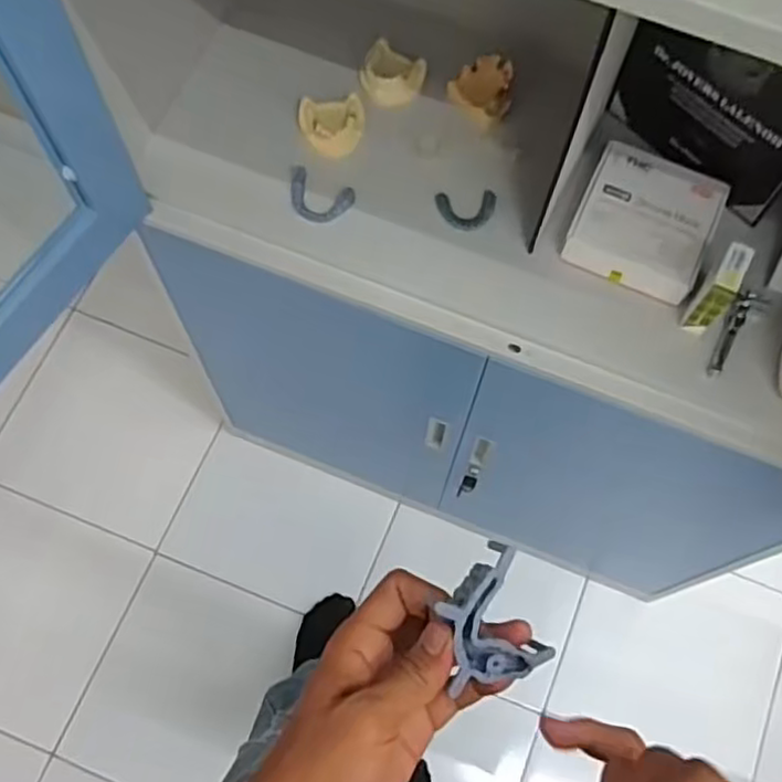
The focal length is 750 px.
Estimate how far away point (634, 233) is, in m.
0.803
